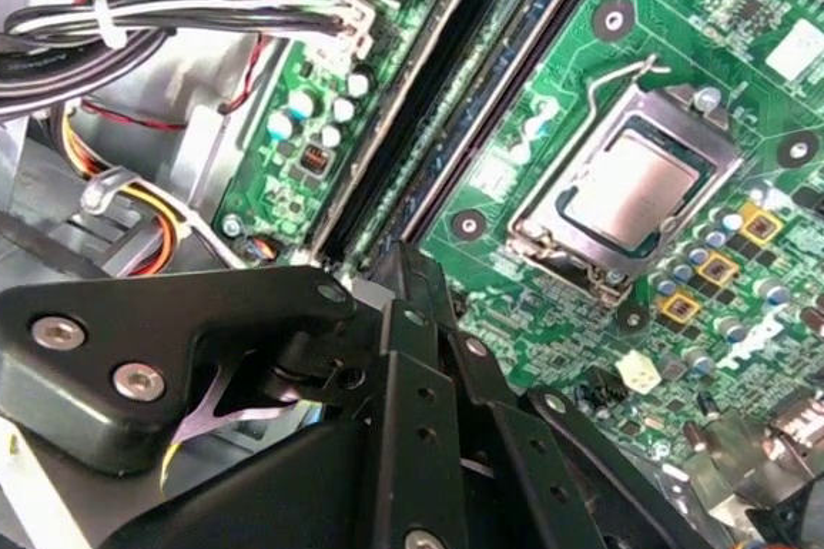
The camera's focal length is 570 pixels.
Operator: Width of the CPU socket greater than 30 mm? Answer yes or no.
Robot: Yes
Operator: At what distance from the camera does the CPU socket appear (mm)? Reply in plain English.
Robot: The camera is 179 mm from the CPU socket.
